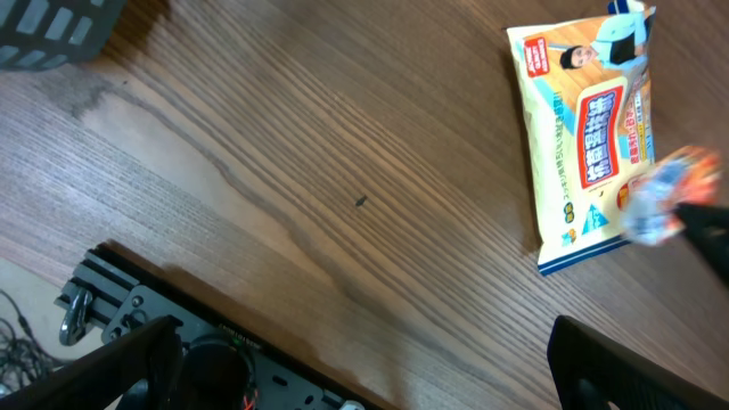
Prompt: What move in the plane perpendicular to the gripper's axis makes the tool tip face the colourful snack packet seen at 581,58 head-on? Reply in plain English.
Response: Needs 169 mm right and 50 mm up to point at the colourful snack packet seen at 581,58.

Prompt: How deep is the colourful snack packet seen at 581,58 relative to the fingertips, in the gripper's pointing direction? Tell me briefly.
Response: 238 mm in the pointing direction.

